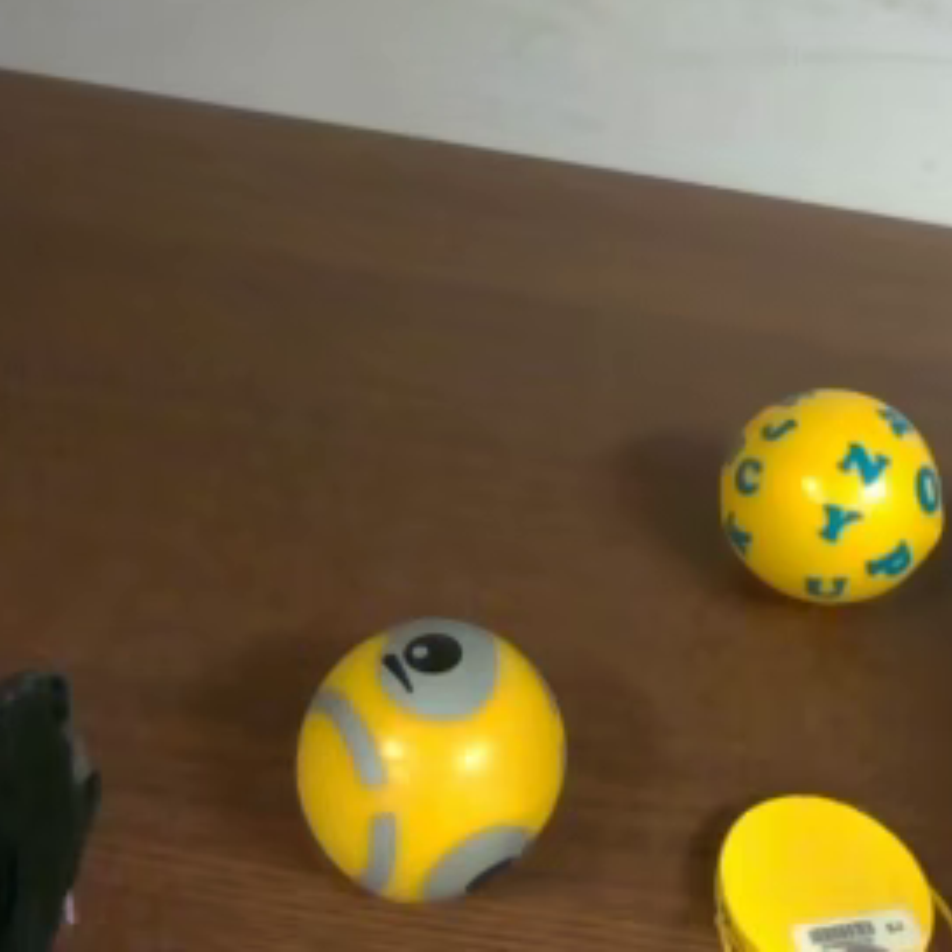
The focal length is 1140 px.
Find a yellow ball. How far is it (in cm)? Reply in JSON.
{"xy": [435, 722], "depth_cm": 22.7}
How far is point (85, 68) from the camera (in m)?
0.610
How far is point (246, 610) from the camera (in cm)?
31.8
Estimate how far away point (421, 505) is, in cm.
36.6
